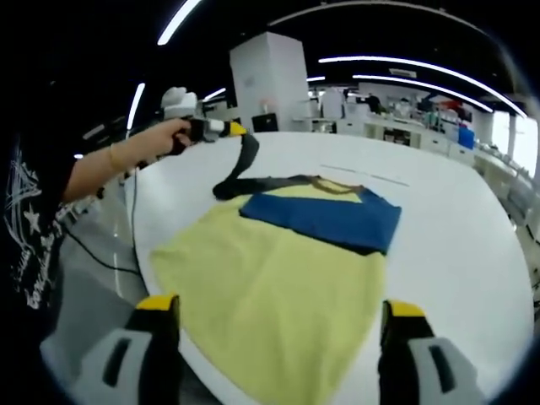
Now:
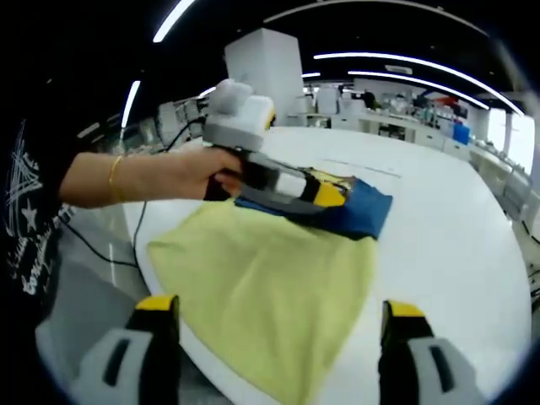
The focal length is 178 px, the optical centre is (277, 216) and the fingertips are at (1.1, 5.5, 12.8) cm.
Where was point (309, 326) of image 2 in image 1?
[316, 342]
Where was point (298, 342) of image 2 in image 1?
[305, 356]
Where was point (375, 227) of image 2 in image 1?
[383, 241]
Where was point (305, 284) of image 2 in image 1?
[312, 298]
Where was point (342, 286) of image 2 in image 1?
[350, 303]
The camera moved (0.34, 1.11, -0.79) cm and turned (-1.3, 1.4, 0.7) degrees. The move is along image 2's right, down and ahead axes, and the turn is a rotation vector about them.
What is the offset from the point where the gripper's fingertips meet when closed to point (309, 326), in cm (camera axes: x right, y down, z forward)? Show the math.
In image 1: (316, 342)
Lens distortion: too large to triangulate
Depth: about 15.7 cm
Right of the camera: about 3.3 cm
Down from the camera: about 11.4 cm
From the fingertips = (right, down, depth) - fingertips = (3.3, 11.4, 15.7) - (1.1, 5.5, 12.8) = (2.2, 5.9, 2.9) cm
Is that point where the fingertips would close? no
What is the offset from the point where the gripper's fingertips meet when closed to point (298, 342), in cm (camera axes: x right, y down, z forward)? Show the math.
In image 1: (305, 356)
Lens distortion: too large to triangulate
Depth: about 14.5 cm
Right of the camera: about 2.1 cm
Down from the camera: about 12.6 cm
From the fingertips = (right, down, depth) - fingertips = (2.1, 12.6, 14.5) - (1.1, 5.5, 12.8) = (1.0, 7.1, 1.7) cm
Is that point where the fingertips would close? no
